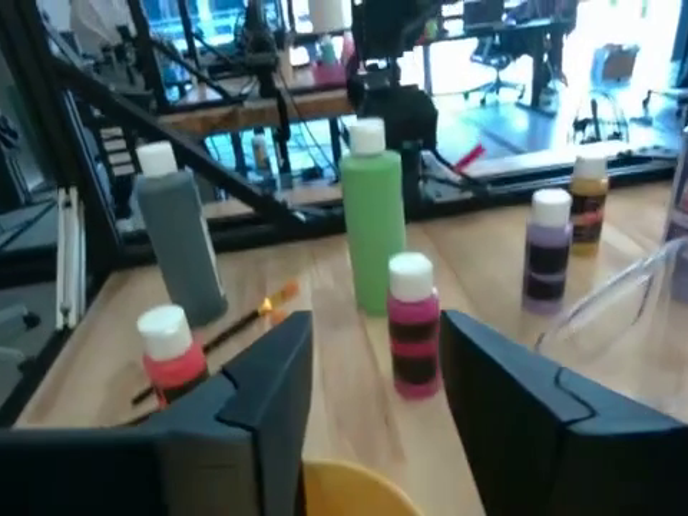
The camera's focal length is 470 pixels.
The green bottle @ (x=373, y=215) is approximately 4.9 cm in width.
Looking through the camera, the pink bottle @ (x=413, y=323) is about 29.3 cm away.
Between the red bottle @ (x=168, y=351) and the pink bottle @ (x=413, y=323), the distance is 14.7 cm.
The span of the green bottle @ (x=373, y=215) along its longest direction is 16.3 cm.
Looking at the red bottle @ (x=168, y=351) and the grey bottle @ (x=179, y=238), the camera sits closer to the red bottle.
